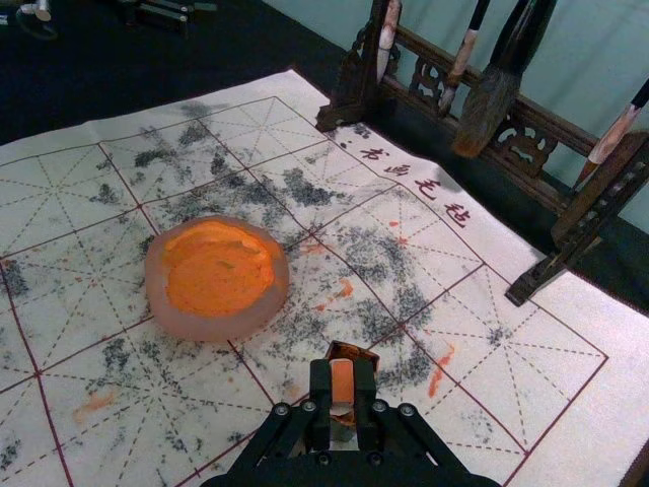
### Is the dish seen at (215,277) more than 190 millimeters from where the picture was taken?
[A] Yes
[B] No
A

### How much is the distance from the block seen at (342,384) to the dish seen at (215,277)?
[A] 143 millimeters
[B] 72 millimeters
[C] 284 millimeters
A

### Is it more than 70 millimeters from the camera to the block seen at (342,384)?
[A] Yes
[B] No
A

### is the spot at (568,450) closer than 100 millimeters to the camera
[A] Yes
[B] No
B

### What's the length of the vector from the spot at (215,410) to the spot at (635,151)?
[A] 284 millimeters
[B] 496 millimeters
A

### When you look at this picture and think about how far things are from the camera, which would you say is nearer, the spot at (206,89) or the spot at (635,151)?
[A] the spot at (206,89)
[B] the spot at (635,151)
B

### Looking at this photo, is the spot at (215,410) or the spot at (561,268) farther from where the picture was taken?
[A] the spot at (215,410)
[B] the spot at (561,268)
B

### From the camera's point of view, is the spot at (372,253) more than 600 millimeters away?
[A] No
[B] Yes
A

